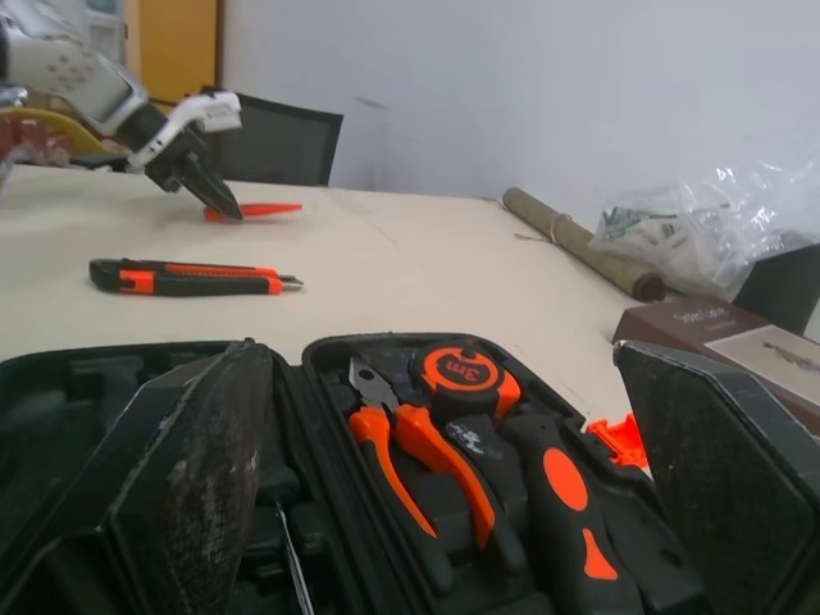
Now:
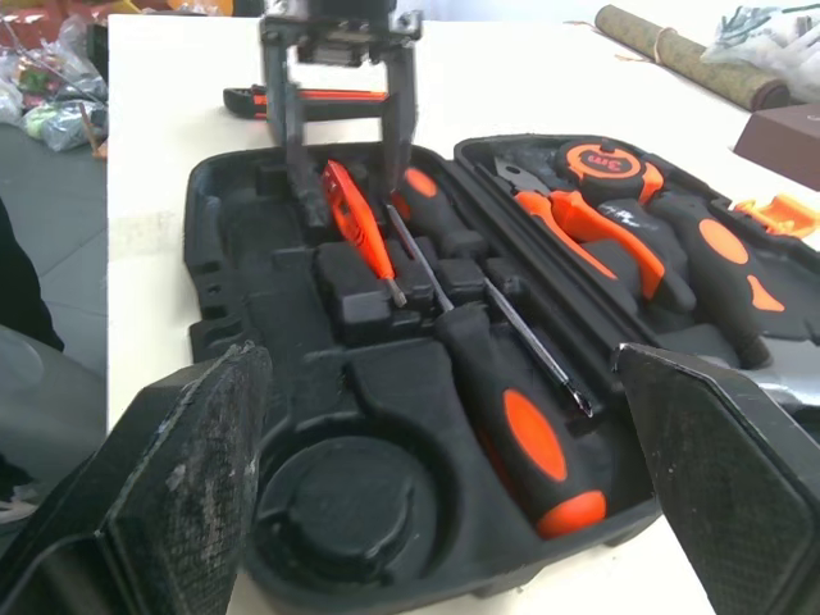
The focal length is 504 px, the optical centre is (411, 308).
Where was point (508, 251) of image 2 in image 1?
[321, 495]
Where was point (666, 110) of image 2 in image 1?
[555, 294]
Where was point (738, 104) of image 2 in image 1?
[622, 289]
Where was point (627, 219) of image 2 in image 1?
[472, 444]
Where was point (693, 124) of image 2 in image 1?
[578, 311]
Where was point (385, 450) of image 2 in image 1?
out of view
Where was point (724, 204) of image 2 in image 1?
[577, 424]
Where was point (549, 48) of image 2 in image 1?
[456, 222]
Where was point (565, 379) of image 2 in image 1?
out of view
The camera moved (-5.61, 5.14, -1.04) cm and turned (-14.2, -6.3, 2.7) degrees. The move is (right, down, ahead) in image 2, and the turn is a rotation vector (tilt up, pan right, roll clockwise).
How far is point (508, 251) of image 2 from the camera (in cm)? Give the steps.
In image 1: (321, 495)
Lens distortion: small
Corrected for the turn = (321, 495) rotated by (14.2, 6.3, -2.7) degrees = (386, 363)
Disparity in x = 386 - 508 = -122 px
Pixels from centre = 386 - 411 = -25 px
Depth = (focal length * move right - pixels from centre * move ahead) / disparity = (504 * (-5.61) - (-25) * (-1.04)) / (-122) = (-2827.44 - 26) / (-122) = -2853.44 / (-122) = 23.4 cm
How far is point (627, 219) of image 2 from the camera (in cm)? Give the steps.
In image 1: (472, 444)
Lens distortion: small
Corrected for the turn = (472, 444) rotated by (14.2, 6.3, -2.7) degrees = (530, 313)
Disparity in x = 530 - 627 = -97 px
Pixels from centre = 530 - 411 = 119 px
Depth = (focal length * move right - pixels from centre * move ahead) / disparity = (504 * (-5.61) - 119 * (-1.04)) / (-97) = (-2827.44 - (-123.76)) / (-97) = -2703.68 / (-97) = 27.9 cm
